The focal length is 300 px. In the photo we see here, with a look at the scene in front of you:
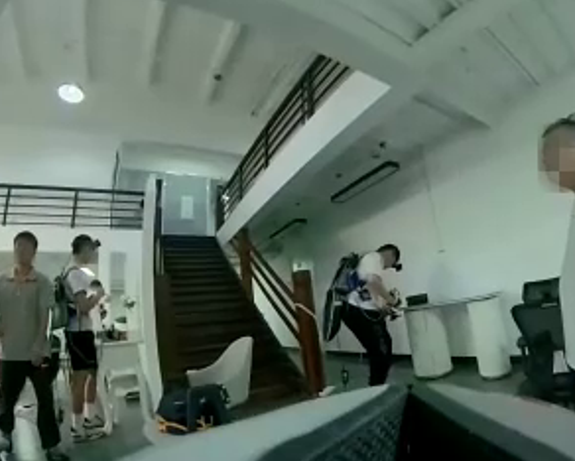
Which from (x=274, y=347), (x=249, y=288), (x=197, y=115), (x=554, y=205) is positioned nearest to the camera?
(x=554, y=205)

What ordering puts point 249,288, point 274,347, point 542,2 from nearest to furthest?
point 542,2 < point 274,347 < point 249,288

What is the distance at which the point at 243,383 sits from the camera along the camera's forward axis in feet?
4.12

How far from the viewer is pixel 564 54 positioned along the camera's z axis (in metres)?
1.49

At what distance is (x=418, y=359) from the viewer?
2558 millimetres

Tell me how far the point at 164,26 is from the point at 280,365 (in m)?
5.96

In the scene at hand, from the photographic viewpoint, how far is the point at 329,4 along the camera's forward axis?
4.947 feet

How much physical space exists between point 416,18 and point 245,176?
4240 mm

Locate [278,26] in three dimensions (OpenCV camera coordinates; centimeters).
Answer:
(-11.4, -109.1, 149.2)

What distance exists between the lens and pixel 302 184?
356.1 cm

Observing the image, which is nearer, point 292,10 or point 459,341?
point 292,10

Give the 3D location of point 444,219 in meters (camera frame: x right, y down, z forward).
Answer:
(1.649, -0.129, 2.870)

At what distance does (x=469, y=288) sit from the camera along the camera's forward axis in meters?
2.53

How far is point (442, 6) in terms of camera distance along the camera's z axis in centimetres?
144.7

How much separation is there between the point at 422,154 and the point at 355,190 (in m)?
0.91

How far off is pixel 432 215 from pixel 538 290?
69.67 inches

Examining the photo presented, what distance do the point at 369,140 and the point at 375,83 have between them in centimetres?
103.2

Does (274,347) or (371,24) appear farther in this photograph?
(274,347)

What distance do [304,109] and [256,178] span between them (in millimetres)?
1492

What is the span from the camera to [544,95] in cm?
183.8

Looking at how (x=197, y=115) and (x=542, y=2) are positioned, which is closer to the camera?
(x=542, y=2)

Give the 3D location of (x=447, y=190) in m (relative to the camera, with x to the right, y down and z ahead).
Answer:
(1.674, -0.456, 2.827)

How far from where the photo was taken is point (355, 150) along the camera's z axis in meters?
3.28
